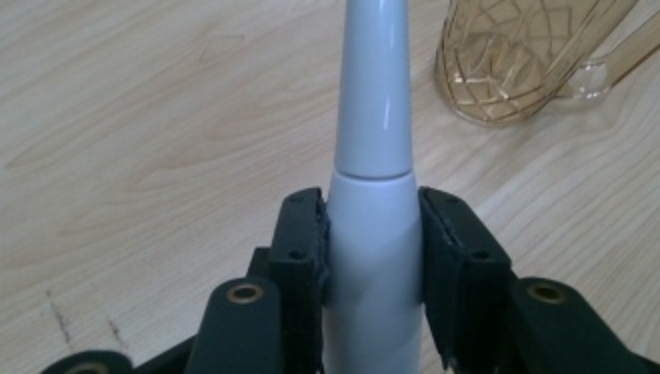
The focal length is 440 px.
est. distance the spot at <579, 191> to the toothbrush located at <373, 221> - 7.8 in
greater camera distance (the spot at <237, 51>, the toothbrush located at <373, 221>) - the spot at <237, 51>
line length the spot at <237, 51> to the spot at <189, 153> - 3.0 in
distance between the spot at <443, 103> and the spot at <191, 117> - 5.9 in
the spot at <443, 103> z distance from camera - 10.2 in
